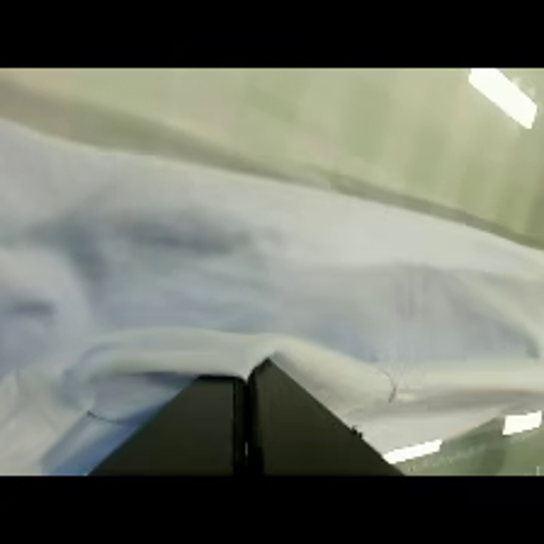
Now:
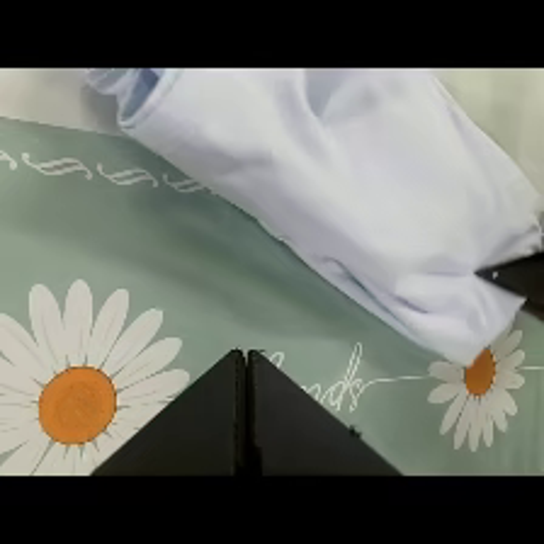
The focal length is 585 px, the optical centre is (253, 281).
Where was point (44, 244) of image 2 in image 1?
out of view
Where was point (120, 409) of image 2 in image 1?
out of view
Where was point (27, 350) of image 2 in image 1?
out of view
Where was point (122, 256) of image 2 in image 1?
out of view
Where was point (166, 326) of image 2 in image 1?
out of view
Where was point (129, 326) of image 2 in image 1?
out of view
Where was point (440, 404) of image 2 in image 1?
out of view
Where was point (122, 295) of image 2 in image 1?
out of view
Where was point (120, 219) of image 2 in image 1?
out of view
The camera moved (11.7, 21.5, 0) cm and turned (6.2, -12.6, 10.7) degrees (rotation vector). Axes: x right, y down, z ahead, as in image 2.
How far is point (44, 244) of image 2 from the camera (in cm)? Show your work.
Match in image 1: out of view, so can't triangulate
Estimated depth: about 26.8 cm
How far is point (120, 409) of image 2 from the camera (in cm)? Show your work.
Match in image 1: out of view, so can't triangulate
Estimated depth: about 28.9 cm
